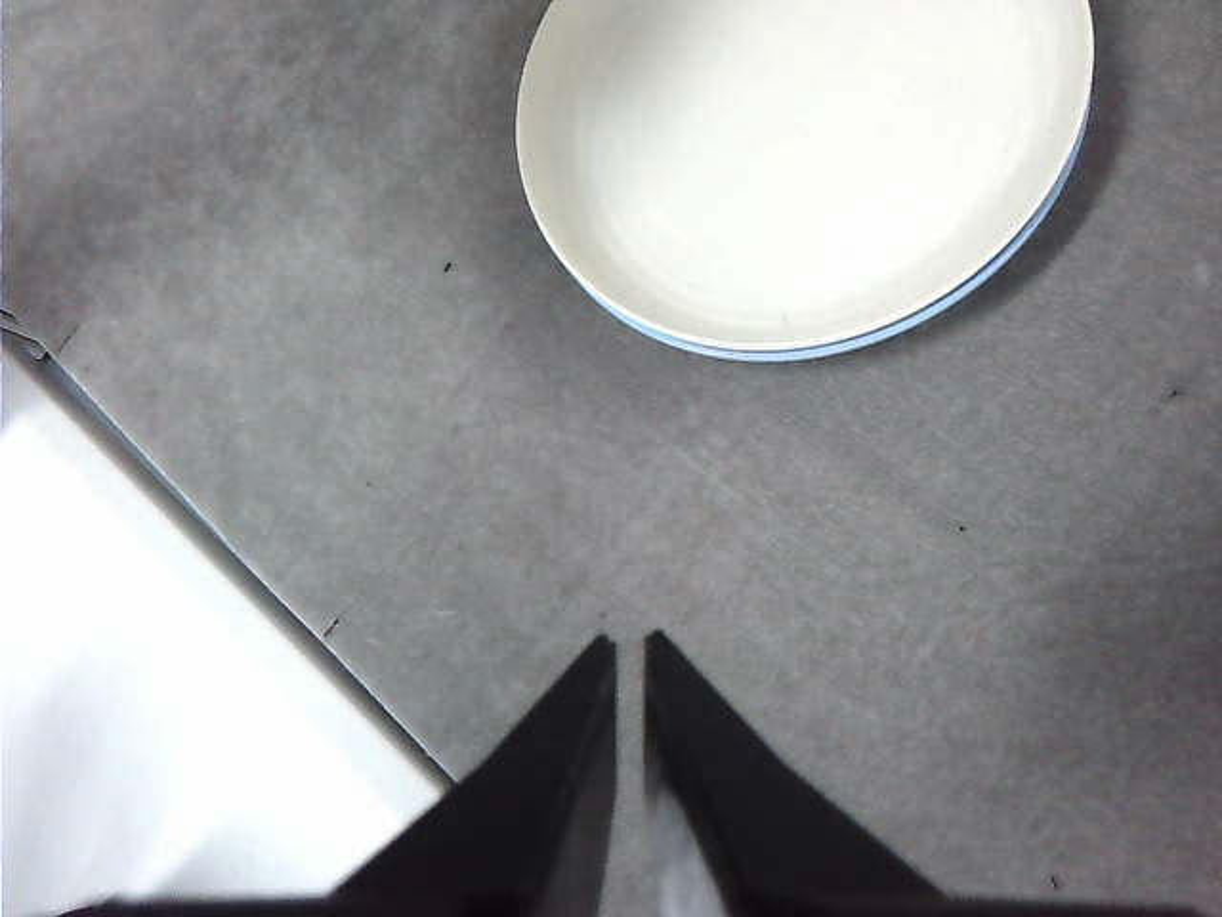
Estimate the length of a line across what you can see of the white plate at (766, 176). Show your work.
Actual span ≈ 19.1 cm
Edges: (524, 178), (1062, 178)
Span in pixels = 1062 - 524 = 538 px
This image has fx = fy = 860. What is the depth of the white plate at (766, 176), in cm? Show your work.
Depth = focal length · actual span / span in pixels = 860 · 19.1 / 538 = 30.5 cm
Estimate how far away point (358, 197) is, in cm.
39.6
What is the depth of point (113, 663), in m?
0.369
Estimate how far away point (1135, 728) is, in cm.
25.5
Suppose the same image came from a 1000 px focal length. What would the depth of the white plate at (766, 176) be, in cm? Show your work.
Depth = focal length · actual span / span in pixels = 1000 · 19.1 / 538 = 35.5 cm
